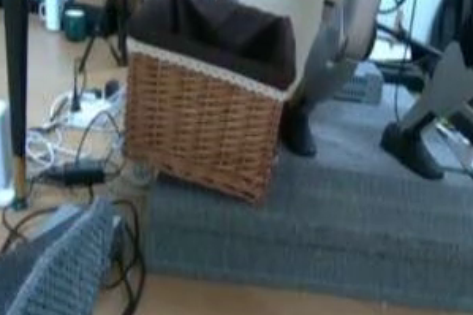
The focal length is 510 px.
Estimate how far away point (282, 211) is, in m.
1.01
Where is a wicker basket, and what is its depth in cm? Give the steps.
Pixel: (204, 121)
Edge pixels: (128, 98), (275, 148)
Size in the image = √((275 − 128)² + (148 − 98)²) = 155 px
Physical size ≈ 28.6 cm
Distance = focal length × physical size / size in the image = 510 × 28.6 / 155 = 94.1 cm
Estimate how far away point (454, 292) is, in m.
1.03
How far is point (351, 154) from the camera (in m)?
1.29
